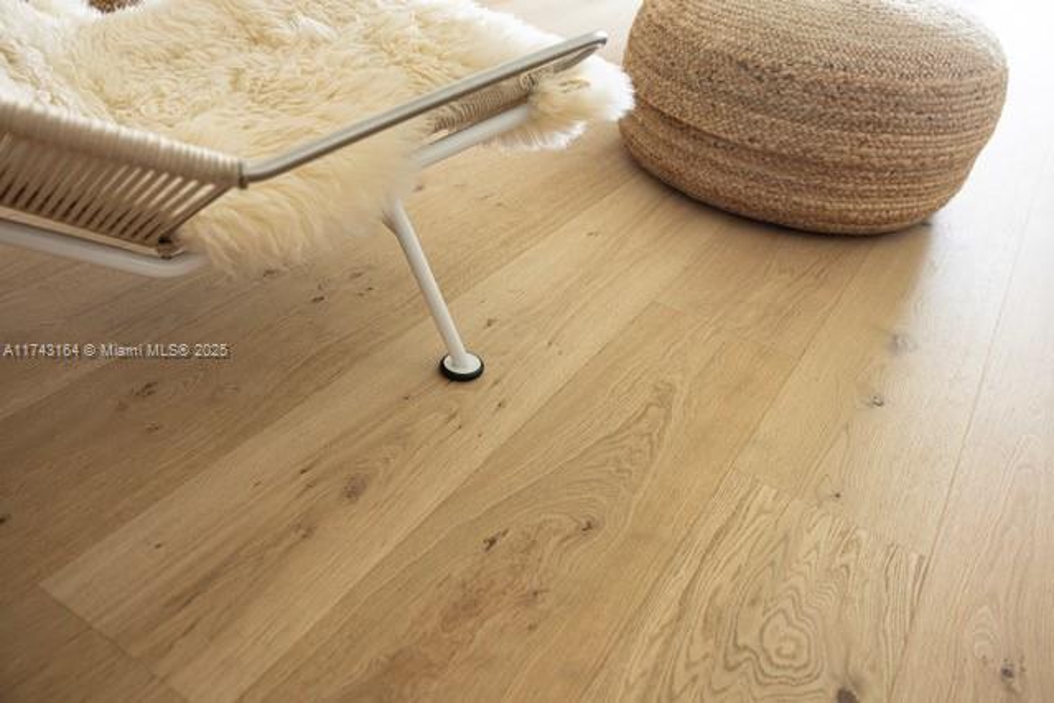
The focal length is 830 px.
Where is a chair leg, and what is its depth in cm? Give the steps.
Location: (433, 298)
Endpoints: (392, 203), (468, 379)
Span in the image = √((468 − 392)² + (379 − 203)²) = 192 px
Actual span ≈ 24.0 cm
Depth = focal length × actual span ÷ span in the image = 830 × 24.0 ÷ 192 = 103.8 cm
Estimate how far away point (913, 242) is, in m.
1.418
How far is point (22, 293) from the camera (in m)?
1.170
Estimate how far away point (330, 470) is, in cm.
98.1
